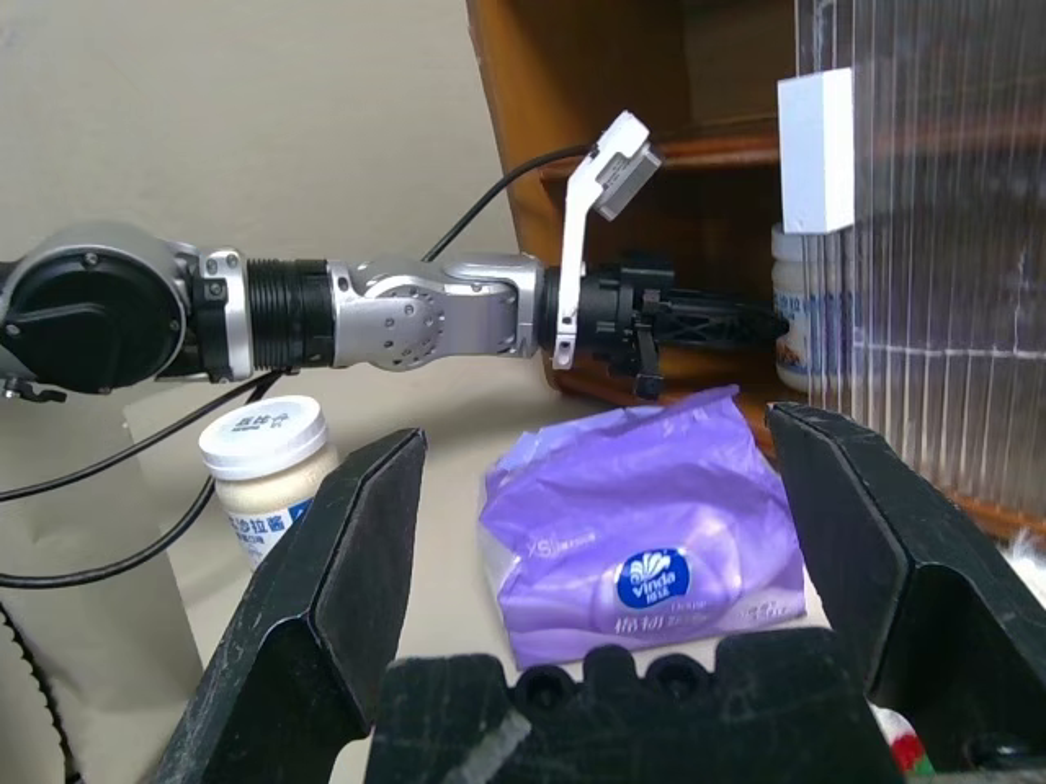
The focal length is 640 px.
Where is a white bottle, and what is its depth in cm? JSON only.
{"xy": [267, 449], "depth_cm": 27.4}
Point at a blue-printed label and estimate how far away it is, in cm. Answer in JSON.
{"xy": [656, 575], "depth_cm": 21.3}
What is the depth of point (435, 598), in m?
0.271
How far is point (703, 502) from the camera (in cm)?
21.8
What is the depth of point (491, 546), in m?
0.246
